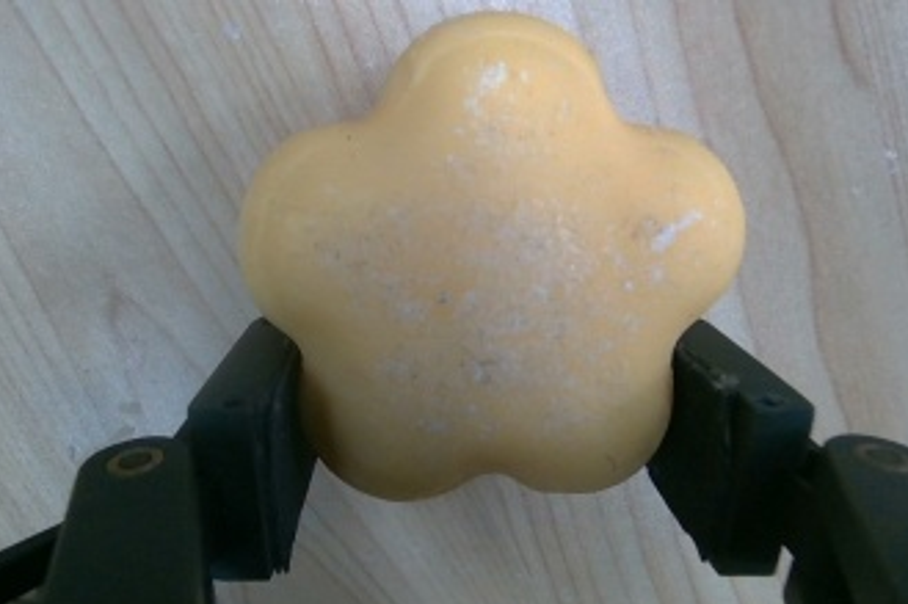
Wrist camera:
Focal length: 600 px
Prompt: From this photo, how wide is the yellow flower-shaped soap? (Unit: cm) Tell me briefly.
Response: Around 5.9 cm, I'd say.

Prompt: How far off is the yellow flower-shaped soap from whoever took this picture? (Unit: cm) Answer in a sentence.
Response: It's roughly 6.8 cm from the lens.

